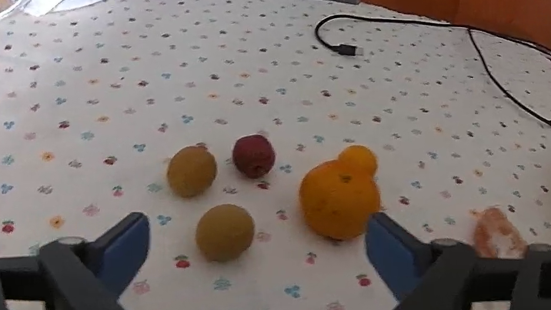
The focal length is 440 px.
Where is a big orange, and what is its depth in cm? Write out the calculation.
Location: (339, 194)
Endpoints: (336, 156), (342, 241)
Span in pixels = √((342 − 336)² + (241 − 156)²) = 85 px
Real span ≈ 4.4 cm
Depth = focal length × real span ÷ span in pixels = 440 × 4.4 ÷ 85 = 22.8 cm
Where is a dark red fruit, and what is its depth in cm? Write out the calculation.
Location: (254, 156)
Endpoints: (231, 156), (275, 156)
Span in pixels = 275 − 231 = 44 px
Real span ≈ 2.4 cm
Depth = focal length × real span ÷ span in pixels = 440 × 2.4 ÷ 44 = 24.0 cm
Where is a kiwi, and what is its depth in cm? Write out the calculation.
Location: (224, 232)
Endpoints: (202, 254), (247, 211)
Span in pixels = √((247 − 202)² + (254 − 211)²) = 62 px
Real span ≈ 2.9 cm
Depth = focal length × real span ÷ span in pixels = 440 × 2.9 ÷ 62 = 20.6 cm
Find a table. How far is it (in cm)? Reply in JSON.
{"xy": [324, 88], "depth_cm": 35.4}
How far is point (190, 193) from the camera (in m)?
0.225
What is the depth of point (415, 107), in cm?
35.7
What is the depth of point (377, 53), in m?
0.438
